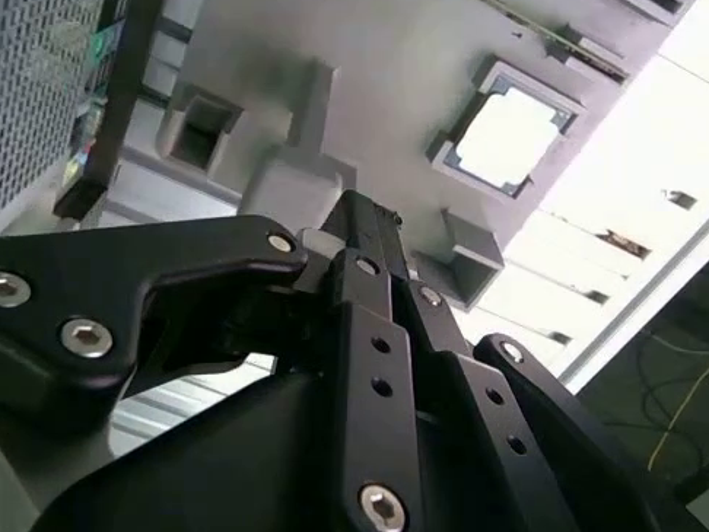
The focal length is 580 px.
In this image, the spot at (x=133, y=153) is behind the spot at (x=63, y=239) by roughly 0.248 m.
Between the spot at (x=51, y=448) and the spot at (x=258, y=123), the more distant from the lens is the spot at (x=258, y=123).
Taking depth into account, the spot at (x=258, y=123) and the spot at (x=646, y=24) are 0.205 m apart.
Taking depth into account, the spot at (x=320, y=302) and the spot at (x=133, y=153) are 0.262 m apart.
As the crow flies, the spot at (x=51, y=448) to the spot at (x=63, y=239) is 0.032 m.
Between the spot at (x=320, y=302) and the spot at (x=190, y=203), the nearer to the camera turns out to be the spot at (x=320, y=302).
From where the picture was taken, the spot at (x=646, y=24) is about 0.292 m away.
